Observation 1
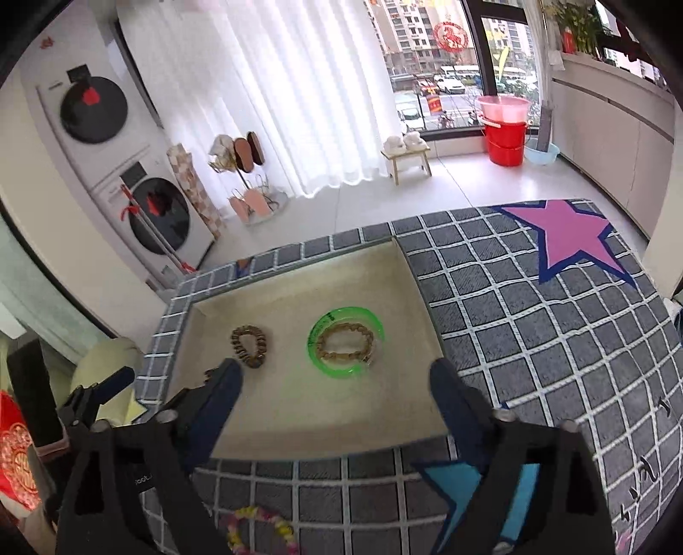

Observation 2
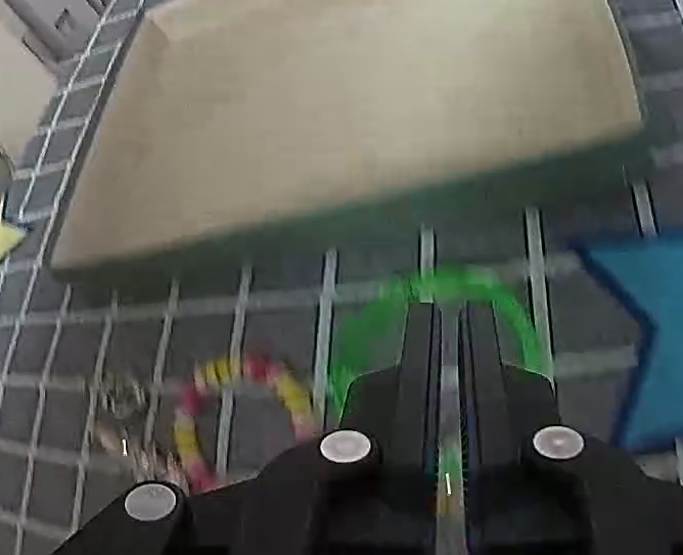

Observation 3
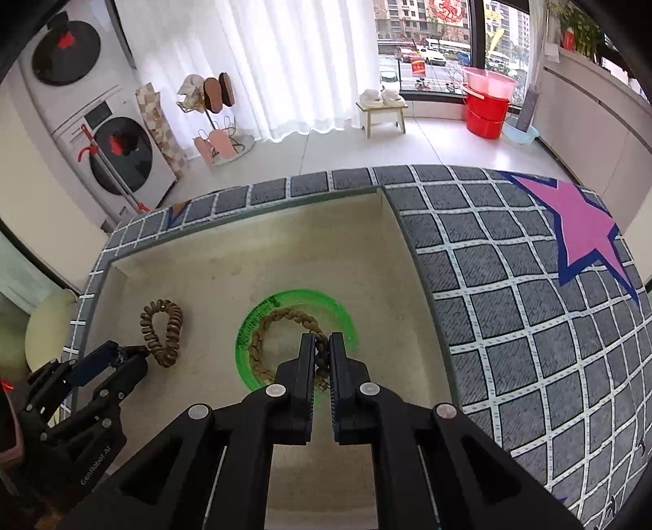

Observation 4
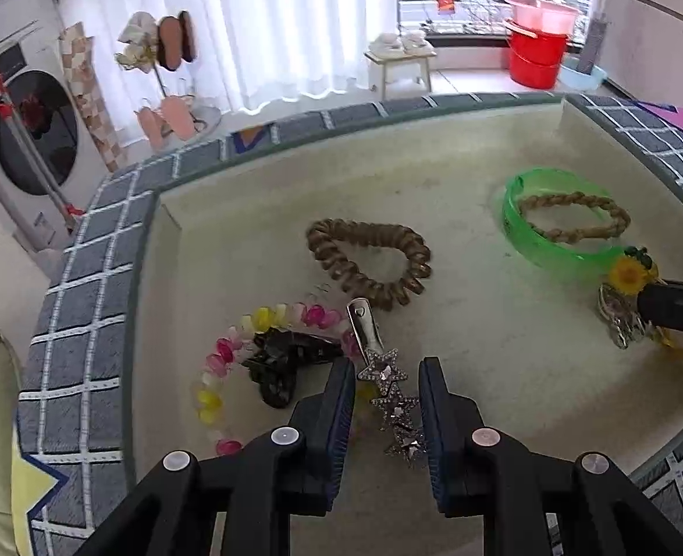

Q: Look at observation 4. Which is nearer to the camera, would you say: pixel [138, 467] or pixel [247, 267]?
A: pixel [138, 467]
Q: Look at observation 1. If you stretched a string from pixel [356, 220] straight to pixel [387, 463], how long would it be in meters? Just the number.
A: 1.329
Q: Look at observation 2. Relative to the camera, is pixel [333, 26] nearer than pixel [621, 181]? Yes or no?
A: no
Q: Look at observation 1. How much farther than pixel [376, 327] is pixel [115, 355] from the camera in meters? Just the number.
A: 0.245
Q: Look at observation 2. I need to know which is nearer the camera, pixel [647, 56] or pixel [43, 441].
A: pixel [647, 56]
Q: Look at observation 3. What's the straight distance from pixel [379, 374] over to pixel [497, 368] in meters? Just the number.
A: 0.078
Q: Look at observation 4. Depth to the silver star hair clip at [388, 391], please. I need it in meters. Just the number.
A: 0.123
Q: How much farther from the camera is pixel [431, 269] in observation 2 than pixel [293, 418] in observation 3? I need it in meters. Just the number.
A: 0.175
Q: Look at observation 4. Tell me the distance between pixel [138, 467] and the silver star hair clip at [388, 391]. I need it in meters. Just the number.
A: 0.095
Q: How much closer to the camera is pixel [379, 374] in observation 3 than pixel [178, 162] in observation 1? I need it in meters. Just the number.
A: 1.198
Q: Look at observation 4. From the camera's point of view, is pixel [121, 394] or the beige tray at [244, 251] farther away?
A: beige tray at [244, 251]
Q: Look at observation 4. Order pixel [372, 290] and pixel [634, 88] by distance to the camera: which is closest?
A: pixel [372, 290]
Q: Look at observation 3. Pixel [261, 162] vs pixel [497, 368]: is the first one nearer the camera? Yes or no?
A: no
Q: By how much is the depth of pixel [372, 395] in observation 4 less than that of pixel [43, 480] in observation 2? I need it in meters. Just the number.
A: 0.162
